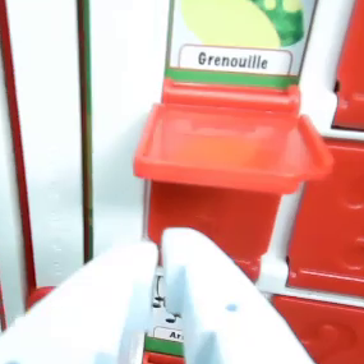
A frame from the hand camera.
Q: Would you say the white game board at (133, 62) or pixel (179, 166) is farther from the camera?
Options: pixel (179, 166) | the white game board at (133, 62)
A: the white game board at (133, 62)
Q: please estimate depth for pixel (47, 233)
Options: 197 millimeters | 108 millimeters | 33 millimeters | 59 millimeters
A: 108 millimeters
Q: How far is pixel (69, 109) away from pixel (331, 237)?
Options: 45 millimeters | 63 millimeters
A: 63 millimeters
